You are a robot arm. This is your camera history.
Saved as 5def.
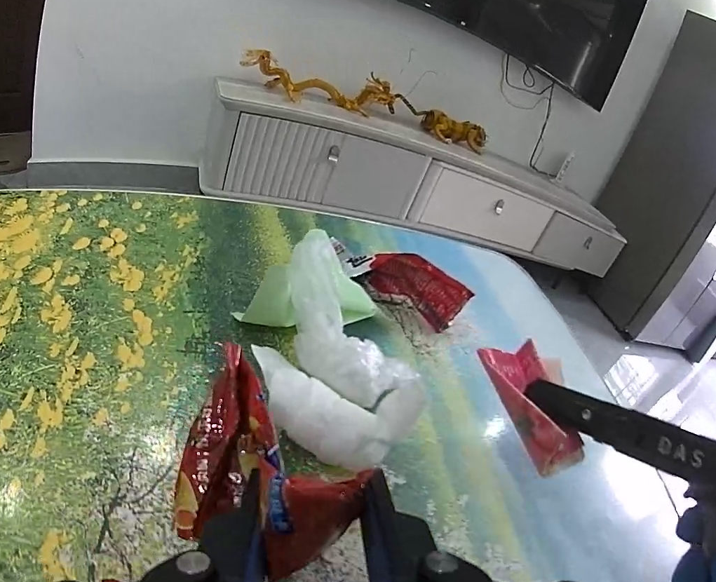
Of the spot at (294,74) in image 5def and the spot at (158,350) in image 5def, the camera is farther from the spot at (294,74) in image 5def.
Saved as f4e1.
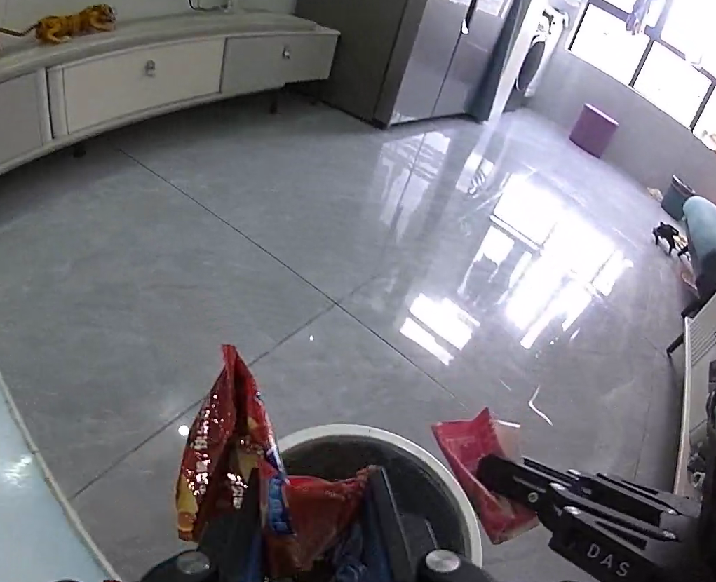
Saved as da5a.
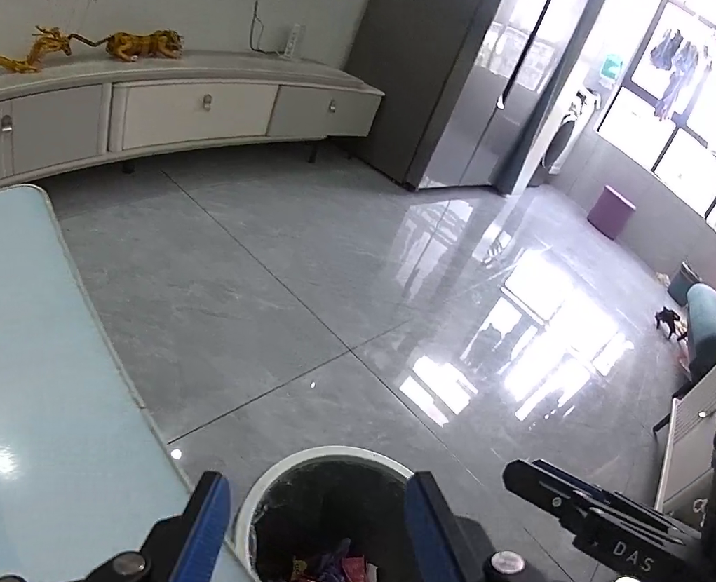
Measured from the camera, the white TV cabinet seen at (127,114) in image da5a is 1.078 m away.
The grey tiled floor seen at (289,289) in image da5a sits 1.108 m from the camera.
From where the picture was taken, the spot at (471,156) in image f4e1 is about 1.907 m away.
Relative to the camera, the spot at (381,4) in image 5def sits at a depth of 1.168 m.
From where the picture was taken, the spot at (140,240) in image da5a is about 1.060 m away.
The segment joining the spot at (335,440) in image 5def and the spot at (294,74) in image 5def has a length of 1.327 m.
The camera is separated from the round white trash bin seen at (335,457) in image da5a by 0.465 m.
